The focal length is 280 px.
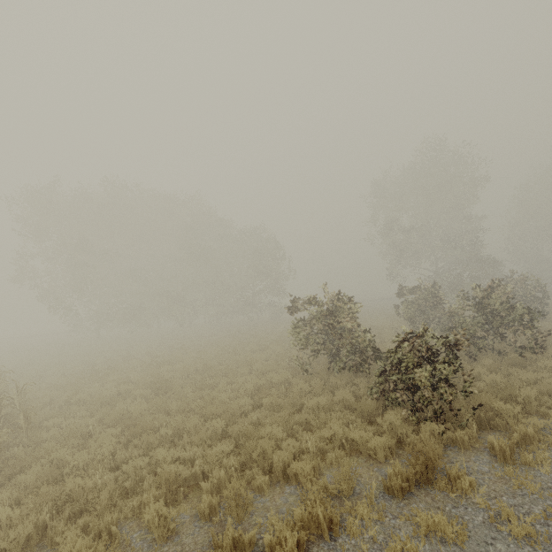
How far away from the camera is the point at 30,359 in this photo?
70.9ft

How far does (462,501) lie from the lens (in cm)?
462

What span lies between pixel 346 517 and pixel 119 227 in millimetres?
32498

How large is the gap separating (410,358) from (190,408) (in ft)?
25.3

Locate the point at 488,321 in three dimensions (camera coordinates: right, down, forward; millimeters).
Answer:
(9190, 1974, 12314)

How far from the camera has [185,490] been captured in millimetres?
5854

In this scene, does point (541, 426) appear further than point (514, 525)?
Yes

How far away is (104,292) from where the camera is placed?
30.8m

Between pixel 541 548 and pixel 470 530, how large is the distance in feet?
2.57

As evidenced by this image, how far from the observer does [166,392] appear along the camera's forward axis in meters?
11.6

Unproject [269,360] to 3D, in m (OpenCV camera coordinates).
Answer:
(-0.39, 4.71, 15.74)

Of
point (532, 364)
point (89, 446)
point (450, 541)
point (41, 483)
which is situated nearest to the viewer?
point (450, 541)

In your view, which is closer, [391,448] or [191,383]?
[391,448]

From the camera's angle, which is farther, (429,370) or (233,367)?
(233,367)

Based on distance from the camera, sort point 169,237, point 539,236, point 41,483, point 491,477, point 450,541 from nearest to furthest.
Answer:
point 450,541 < point 491,477 < point 41,483 < point 169,237 < point 539,236

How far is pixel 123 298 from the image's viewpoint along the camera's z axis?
30.5 meters

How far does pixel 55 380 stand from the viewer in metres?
14.4

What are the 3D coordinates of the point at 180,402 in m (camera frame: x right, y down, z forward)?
(-3.15, 4.18, 9.29)

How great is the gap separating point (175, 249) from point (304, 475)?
3087 centimetres

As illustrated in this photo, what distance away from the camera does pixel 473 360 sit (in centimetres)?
1192

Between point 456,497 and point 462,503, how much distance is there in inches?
5.6

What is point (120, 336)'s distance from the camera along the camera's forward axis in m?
32.7
